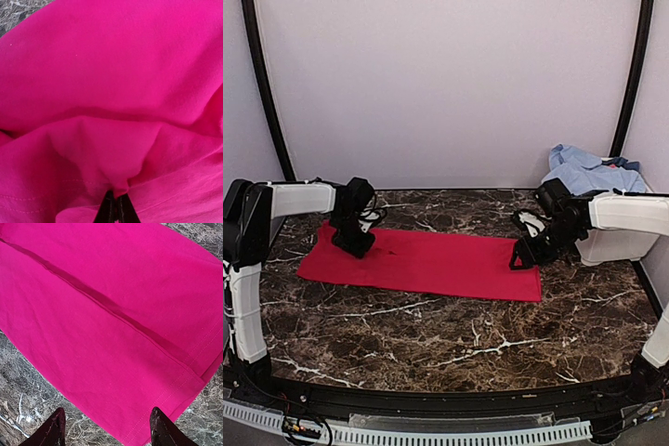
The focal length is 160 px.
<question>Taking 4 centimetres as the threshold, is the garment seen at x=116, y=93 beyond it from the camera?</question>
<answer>Yes</answer>
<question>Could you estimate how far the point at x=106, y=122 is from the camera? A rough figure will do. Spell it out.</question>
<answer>Eight centimetres</answer>
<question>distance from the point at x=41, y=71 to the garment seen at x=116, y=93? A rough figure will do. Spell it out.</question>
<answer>Four centimetres</answer>
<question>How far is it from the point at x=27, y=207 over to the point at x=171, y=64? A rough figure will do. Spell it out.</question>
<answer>Ten centimetres</answer>
